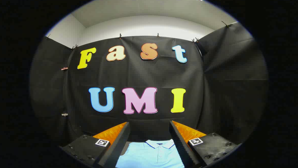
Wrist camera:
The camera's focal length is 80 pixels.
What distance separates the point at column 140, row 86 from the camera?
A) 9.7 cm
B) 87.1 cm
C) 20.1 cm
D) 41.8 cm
B) 87.1 cm
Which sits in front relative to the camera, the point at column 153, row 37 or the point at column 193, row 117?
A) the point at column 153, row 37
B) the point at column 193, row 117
B) the point at column 193, row 117
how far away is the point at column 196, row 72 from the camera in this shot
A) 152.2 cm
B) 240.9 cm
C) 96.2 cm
C) 96.2 cm
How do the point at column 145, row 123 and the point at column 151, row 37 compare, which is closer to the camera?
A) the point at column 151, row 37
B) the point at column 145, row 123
B) the point at column 145, row 123
